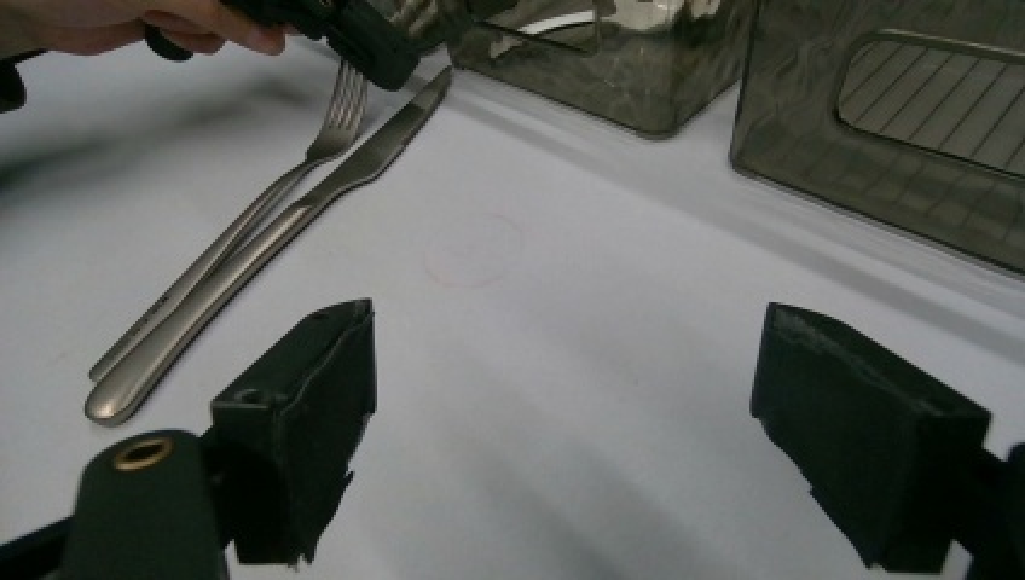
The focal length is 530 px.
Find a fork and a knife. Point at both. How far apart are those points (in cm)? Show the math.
Fork: pixel (339, 129), depth ≈ 26.7 cm
Knife: pixel (122, 390), depth ≈ 17.9 cm
Difference in the image plane ≈ 12.6 cm
Depth difference = 26.7 - 17.9 = 8.8 cm
Distance = √(difference in the image plane² + depth difference²) = √(12.6² + 8.8²) = 15.4 cm
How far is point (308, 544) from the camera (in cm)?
6.5
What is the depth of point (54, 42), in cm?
24.6
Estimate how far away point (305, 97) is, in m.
0.31
